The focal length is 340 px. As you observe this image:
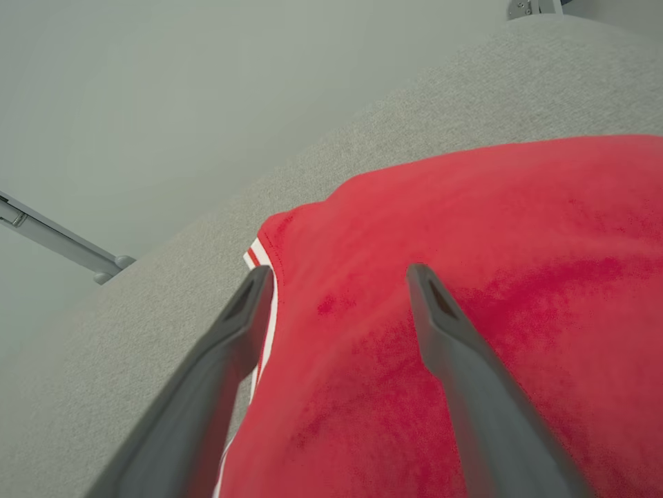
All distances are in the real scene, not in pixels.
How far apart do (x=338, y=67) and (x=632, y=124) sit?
466 mm

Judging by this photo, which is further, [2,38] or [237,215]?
[2,38]

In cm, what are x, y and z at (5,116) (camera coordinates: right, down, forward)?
(-51.7, -21.0, 51.4)

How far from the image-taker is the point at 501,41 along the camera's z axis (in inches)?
10.88

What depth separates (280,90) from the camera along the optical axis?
1.846 feet

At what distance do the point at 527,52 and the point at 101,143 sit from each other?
2.076 ft

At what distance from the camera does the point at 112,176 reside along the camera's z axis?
0.621m

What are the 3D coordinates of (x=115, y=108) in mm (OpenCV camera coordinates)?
(-348, -227, 539)

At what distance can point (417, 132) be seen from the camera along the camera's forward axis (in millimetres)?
250

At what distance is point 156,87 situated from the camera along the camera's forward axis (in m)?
0.529

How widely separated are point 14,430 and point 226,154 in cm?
48.5

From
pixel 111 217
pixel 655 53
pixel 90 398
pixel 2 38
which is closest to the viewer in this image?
pixel 655 53

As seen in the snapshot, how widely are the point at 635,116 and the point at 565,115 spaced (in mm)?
33

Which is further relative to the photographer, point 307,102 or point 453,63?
point 307,102

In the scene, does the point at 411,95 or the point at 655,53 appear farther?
the point at 411,95

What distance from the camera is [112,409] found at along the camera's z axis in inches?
9.76

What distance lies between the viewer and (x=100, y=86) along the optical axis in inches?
20.23

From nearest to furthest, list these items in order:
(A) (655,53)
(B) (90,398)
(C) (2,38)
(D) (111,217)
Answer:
(A) (655,53) → (B) (90,398) → (C) (2,38) → (D) (111,217)

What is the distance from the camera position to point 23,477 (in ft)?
0.880

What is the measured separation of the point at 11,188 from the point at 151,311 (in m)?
0.548

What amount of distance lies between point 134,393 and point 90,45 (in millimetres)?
502

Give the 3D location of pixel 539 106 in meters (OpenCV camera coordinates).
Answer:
(0.129, -0.088, 0.208)

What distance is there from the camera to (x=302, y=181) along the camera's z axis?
29.9 cm
